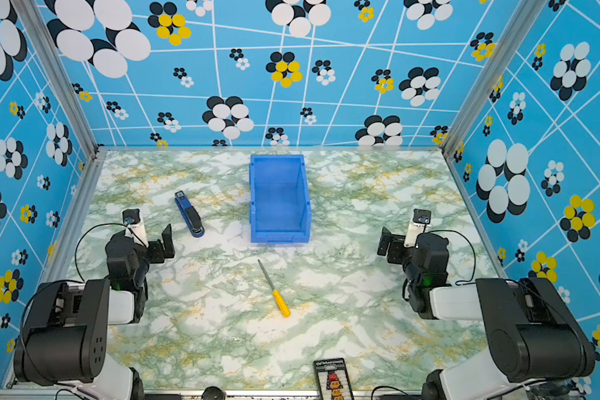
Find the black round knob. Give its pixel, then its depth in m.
(213, 399), 0.681 m
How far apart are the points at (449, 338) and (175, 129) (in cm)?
94.8
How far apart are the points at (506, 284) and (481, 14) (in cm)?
72.5
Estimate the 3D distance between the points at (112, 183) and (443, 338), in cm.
97.1
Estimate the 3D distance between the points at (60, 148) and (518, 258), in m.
1.27
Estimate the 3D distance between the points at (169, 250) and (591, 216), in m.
0.89
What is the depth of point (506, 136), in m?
0.98
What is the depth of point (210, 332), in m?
0.86
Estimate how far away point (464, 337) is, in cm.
84.6
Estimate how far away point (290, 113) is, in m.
1.16
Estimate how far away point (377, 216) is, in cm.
105.8
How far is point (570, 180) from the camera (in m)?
0.82
